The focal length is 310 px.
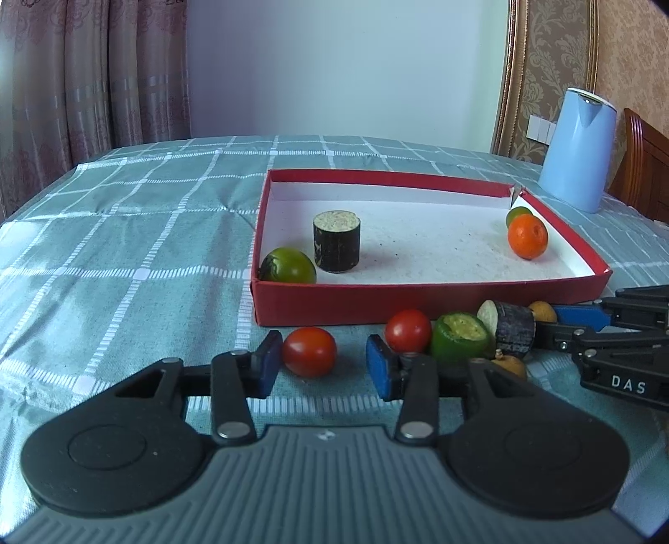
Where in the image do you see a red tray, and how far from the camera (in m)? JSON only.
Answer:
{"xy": [418, 304], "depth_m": 0.177}

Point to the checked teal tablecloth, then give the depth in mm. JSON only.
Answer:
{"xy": [126, 234], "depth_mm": 252}

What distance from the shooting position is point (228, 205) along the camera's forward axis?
0.309 m

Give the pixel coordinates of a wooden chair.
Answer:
[644,168]

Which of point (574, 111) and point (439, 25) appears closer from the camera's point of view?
point (574, 111)

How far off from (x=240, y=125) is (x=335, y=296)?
118.6 centimetres

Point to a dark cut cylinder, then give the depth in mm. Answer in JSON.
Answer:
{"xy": [337, 242], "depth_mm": 211}

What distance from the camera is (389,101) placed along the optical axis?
1.017 meters

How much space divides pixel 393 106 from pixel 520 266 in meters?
0.971

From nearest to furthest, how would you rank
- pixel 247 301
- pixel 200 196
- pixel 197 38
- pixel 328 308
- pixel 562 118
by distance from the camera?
pixel 328 308, pixel 247 301, pixel 200 196, pixel 562 118, pixel 197 38

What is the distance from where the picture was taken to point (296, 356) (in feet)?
0.474

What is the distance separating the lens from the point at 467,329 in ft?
0.493

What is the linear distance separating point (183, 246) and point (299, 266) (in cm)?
12.1

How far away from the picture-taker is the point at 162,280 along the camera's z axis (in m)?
0.205

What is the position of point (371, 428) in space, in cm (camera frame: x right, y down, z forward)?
(1.0, 3.6, 6.2)

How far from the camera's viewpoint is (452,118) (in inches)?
39.56

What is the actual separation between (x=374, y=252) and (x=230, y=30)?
1184 millimetres

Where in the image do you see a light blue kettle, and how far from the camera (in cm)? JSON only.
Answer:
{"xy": [579, 149], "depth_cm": 40.8}

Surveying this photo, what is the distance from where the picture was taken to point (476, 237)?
29.1 cm

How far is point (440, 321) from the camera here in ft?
0.511

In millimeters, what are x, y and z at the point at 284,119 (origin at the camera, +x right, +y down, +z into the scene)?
(-162, -568, 1109)

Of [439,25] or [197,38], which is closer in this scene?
[439,25]

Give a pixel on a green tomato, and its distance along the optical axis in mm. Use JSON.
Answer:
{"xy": [289, 266], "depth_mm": 181}
